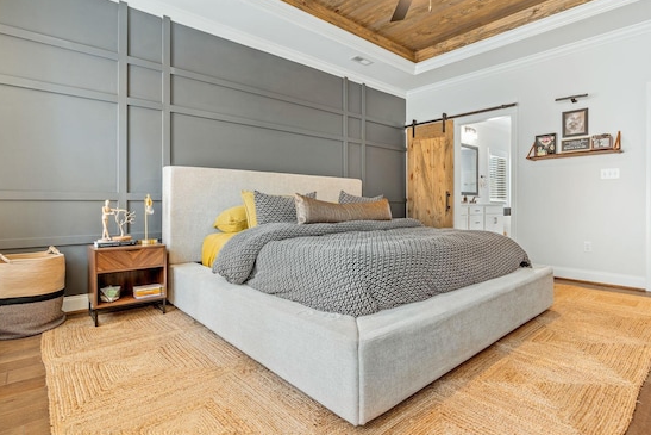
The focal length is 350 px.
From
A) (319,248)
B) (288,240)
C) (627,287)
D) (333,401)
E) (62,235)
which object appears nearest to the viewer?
(333,401)

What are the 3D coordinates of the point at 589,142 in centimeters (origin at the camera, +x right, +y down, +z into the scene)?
(283, -80, 358)

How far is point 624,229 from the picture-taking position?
11.2 ft

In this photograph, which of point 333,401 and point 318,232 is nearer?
point 333,401

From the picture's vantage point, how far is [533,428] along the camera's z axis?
1.33 m

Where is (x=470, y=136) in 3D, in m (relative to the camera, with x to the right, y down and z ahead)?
(2.74, -1.53, 6.37)

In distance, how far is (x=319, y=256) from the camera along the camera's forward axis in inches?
68.6

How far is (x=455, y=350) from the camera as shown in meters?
1.69

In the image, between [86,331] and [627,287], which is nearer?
[86,331]

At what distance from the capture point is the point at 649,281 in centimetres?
328

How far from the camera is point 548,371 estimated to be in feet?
5.77

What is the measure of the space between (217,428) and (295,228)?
1219 mm

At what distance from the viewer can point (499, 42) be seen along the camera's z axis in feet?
12.2

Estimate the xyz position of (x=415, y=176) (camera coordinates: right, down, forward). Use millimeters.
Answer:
(1380, -620, 5192)

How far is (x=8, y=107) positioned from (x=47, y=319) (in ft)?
4.94

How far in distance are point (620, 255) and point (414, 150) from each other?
2.78 meters

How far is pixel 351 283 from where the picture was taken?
156 centimetres

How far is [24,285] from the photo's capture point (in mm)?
2308

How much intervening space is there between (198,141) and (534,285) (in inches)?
121

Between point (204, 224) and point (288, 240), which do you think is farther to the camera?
point (204, 224)

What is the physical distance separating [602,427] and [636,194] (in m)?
3.03

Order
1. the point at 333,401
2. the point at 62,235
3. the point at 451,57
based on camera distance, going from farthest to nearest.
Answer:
the point at 451,57
the point at 62,235
the point at 333,401

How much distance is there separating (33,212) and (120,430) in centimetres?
201
